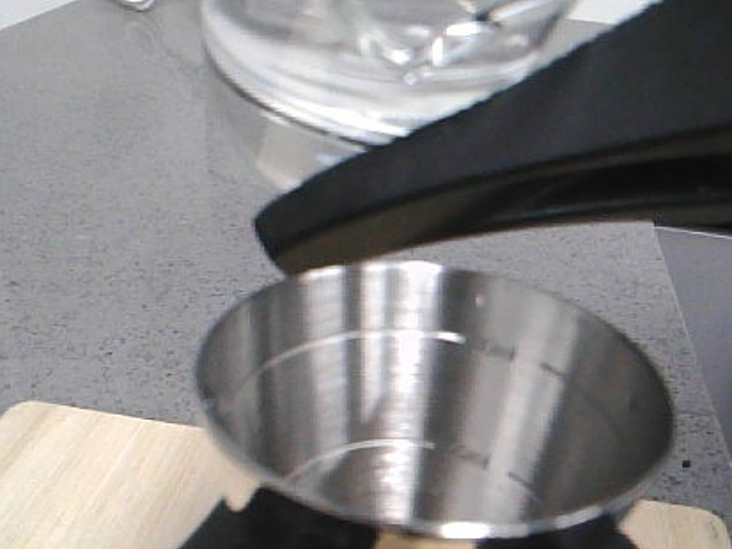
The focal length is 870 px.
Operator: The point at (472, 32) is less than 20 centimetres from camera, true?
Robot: yes
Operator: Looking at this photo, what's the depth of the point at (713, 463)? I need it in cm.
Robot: Somewhere near 37.8 centimetres.
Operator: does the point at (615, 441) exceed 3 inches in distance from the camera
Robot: yes
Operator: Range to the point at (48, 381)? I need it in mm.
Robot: About 391 millimetres.
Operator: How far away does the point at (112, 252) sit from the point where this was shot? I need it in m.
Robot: 0.502 metres.
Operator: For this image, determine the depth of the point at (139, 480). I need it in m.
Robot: It's about 0.314 metres away.
